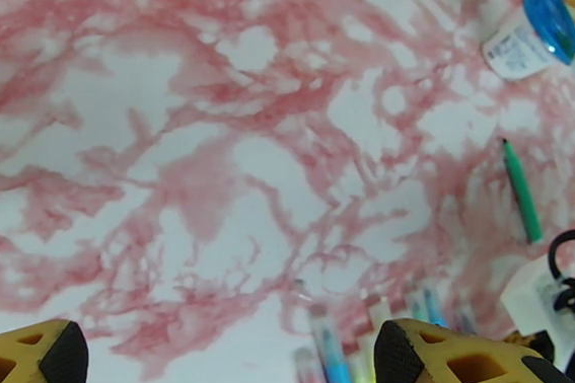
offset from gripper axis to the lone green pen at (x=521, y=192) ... right by 304 millimeters, down by 138 millimeters
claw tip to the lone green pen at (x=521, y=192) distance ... 411 millimeters
